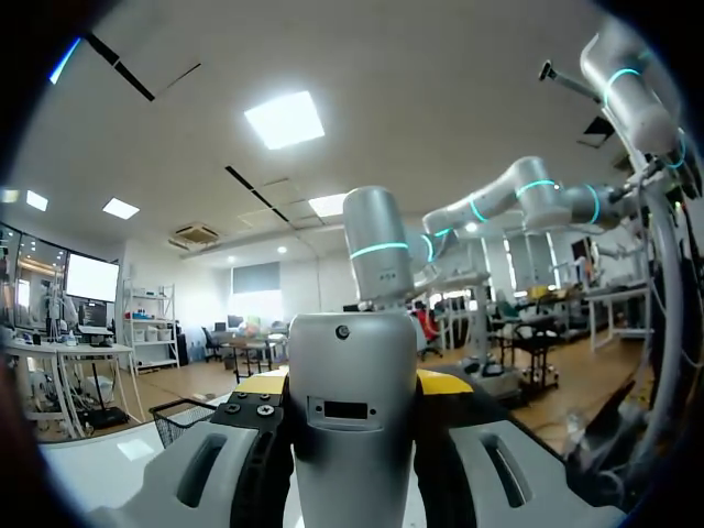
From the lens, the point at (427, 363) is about 3.49 meters away.
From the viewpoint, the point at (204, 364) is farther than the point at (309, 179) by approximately 1.36 meters.
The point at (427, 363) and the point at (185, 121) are 4.47 meters apart.
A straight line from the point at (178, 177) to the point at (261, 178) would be 1.09 meters long.
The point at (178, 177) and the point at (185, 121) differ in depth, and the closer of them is the point at (185, 121).
